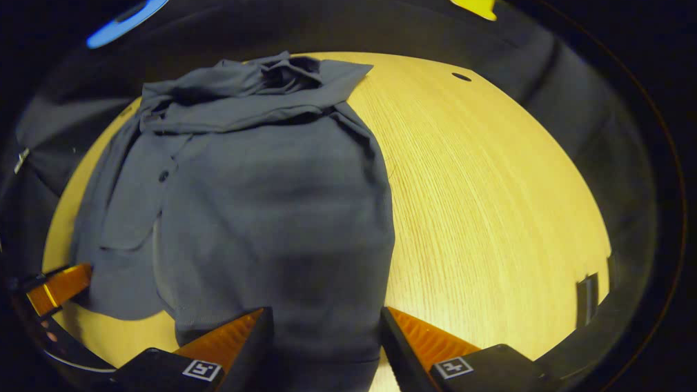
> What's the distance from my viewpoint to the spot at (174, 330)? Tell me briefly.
Close to 9.9 cm.
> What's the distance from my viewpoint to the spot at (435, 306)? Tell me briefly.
Close to 13.6 cm.
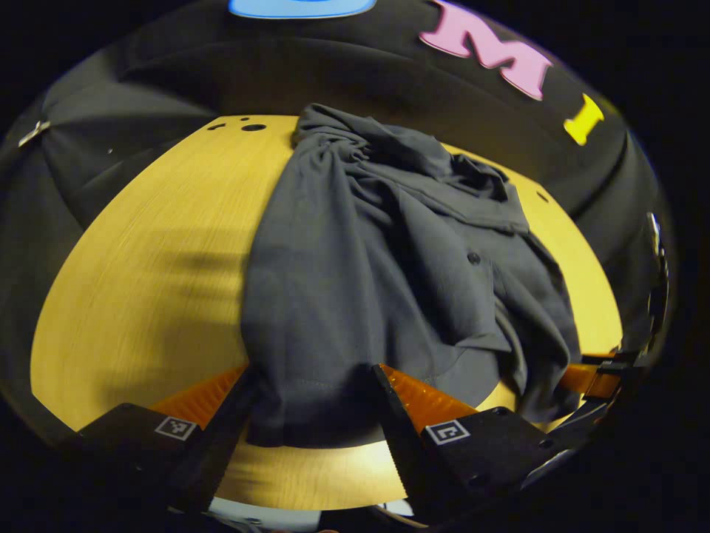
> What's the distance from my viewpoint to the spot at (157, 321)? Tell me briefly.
Close to 12.0 cm.
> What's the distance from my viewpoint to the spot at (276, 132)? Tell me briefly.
Close to 37.8 cm.
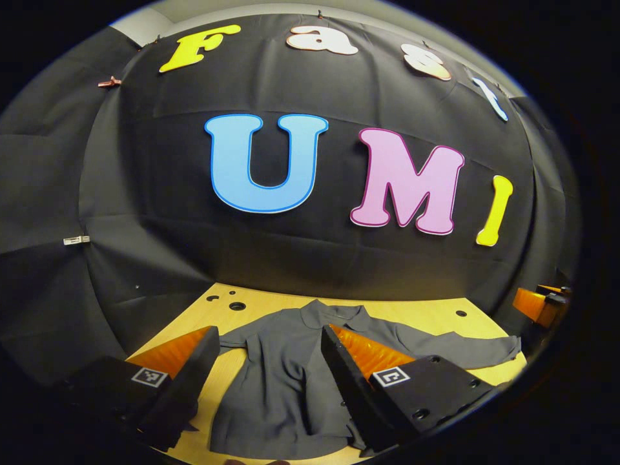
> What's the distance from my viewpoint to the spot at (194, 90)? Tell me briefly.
Close to 40.5 cm.
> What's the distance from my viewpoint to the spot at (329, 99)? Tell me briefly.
Close to 42.9 cm.
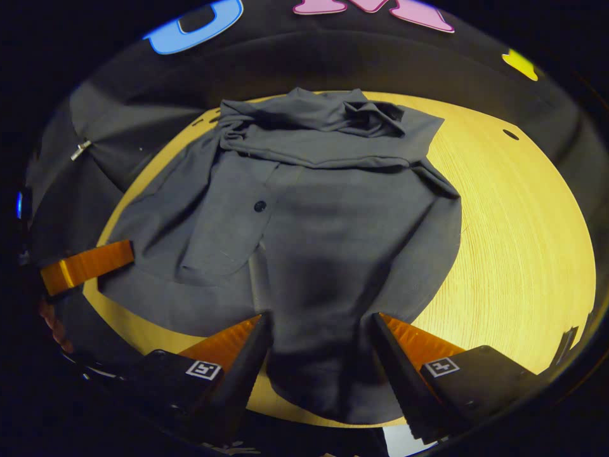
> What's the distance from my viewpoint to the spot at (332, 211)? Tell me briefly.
Close to 21.7 cm.
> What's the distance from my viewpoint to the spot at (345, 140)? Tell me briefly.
Close to 28.6 cm.
